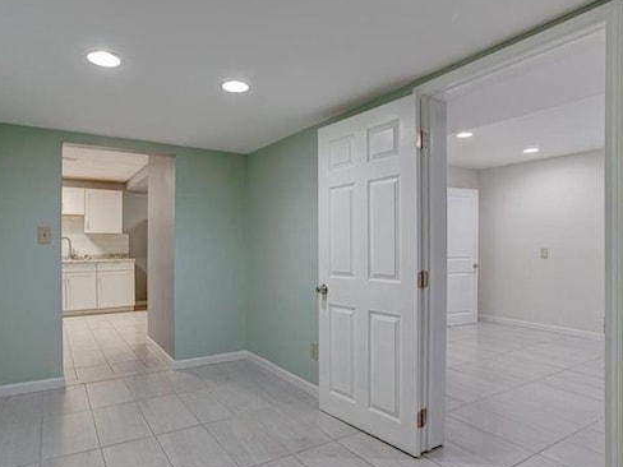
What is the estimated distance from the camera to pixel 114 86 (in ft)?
7.74

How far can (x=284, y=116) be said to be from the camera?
3.06 metres

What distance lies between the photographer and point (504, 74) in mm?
2111

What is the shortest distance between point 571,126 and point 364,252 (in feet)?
10.2

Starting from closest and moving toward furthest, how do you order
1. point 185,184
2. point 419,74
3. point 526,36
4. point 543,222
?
point 526,36 → point 419,74 → point 185,184 → point 543,222

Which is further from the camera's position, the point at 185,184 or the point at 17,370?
the point at 185,184

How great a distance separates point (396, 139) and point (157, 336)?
345 cm

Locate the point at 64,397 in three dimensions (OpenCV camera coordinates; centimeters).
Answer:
(-202, 134, 301)

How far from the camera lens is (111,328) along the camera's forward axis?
5.53 meters

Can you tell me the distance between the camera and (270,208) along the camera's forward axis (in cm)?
385

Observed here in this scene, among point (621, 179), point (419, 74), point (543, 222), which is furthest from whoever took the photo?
point (543, 222)

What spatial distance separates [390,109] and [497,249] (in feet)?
15.8

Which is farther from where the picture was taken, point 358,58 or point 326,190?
point 326,190

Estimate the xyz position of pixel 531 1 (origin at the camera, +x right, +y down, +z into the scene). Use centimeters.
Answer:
(88, -93, 170)

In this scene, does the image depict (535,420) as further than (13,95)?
Yes

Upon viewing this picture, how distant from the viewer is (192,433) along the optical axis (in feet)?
8.21

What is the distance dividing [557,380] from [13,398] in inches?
184

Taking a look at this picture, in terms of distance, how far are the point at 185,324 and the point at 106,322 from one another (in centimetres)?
297

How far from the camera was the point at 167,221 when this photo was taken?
399 centimetres

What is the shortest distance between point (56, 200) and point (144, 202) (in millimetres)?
4777

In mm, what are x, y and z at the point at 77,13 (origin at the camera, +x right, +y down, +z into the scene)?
(-999, -936, 1621)

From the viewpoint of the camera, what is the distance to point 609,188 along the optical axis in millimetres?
1651

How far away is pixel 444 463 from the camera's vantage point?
2.26 metres
